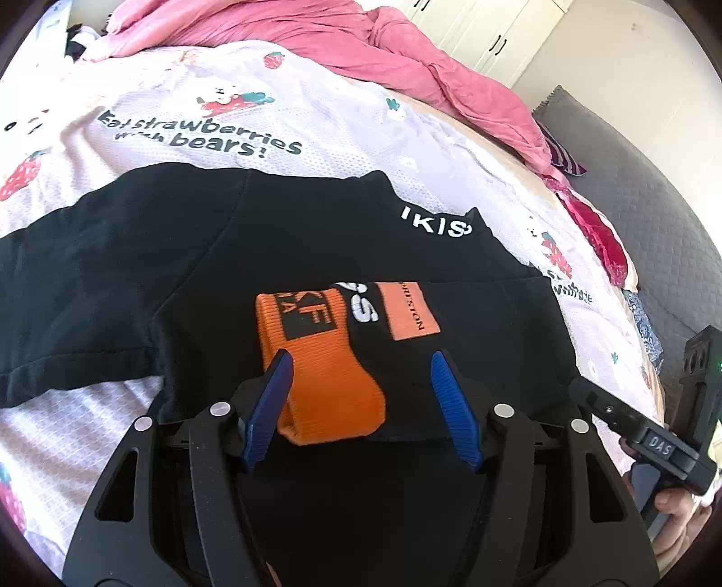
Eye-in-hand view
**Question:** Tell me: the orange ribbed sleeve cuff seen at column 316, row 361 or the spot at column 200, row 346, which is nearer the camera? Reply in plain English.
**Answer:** Measured from the camera, the closer of the orange ribbed sleeve cuff seen at column 316, row 361 and the spot at column 200, row 346 is the spot at column 200, row 346.

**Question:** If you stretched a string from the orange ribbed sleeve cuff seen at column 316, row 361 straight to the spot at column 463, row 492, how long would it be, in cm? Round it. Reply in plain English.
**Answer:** Going straight from the orange ribbed sleeve cuff seen at column 316, row 361 to the spot at column 463, row 492 covers 12 cm.

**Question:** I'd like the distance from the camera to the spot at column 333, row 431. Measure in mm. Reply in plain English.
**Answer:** The spot at column 333, row 431 is at a depth of 116 mm.

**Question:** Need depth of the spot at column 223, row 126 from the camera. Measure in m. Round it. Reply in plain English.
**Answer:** The camera is separated from the spot at column 223, row 126 by 0.23 m.

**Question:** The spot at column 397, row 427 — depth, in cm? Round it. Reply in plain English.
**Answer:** The spot at column 397, row 427 sits 14 cm from the camera.

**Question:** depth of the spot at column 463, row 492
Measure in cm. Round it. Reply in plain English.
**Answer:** From the viewpoint of this photo, the spot at column 463, row 492 is 13 cm away.

